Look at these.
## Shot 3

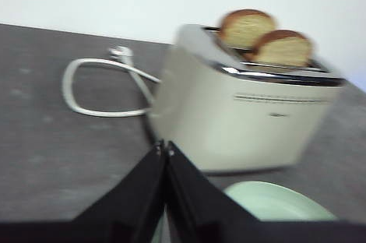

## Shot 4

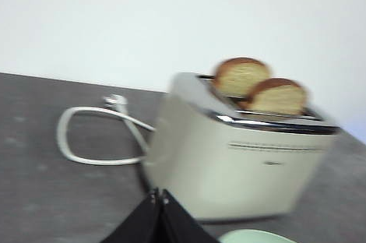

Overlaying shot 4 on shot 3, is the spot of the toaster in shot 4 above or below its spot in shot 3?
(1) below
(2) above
(1) below
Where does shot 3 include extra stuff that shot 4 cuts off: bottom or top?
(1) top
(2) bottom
(2) bottom
